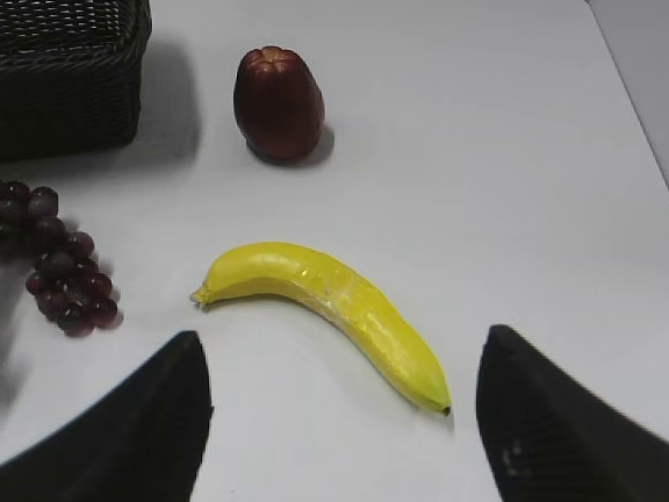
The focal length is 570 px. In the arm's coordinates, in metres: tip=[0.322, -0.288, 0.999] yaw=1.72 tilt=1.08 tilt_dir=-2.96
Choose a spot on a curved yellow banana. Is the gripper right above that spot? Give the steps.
Curved yellow banana: at (328, 314)
Where the gripper would land: below the picture
Error right in the picture ≈ -0.018 m
Error up in the picture ≈ 0.135 m
Picture right, in the arm's axes = (cos(yaw), sin(yaw)) = (cos(1.72), sin(1.72)) = (-0.149, 0.989)
Picture up, in the arm's axes = (-sin(yaw), cos(yaw)) = (-0.989, -0.149)
Move = error right · picture right + error up · picture up = -0.018 · (-0.149, 0.989) + 0.135 · (-0.989, -0.149) = (-0.131, -0.038) m
New position = tip + move = (0.322, -0.288) + (-0.131, -0.038) = (0.191, -0.326) m
Length of the move = √((-0.131)² + (-0.038)²) = 0.136 m
Lined up (within 0.02 m)? 0.136 ≥ 0.02, so no
